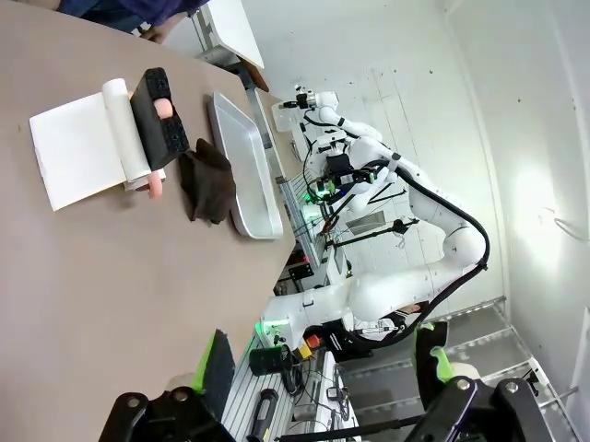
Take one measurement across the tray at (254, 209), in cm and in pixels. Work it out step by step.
True span ~ 36.3 cm
Edge pixels: (228, 100), (261, 238)
Span in pixels = sqrt((261 - 228)**2 + (238 - 100)**2) = 142 px
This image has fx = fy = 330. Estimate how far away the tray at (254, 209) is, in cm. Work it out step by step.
Distance = focal length * true span / span in pixels = 330 * 36.3 / 142 = 84.4 cm
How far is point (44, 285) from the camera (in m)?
0.241
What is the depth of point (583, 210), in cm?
181.0
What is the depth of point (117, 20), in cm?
51.1
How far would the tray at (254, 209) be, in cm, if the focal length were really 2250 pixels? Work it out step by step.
Distance = focal length * true span / span in pixels = 2250 * 36.3 / 142 = 575.2 cm
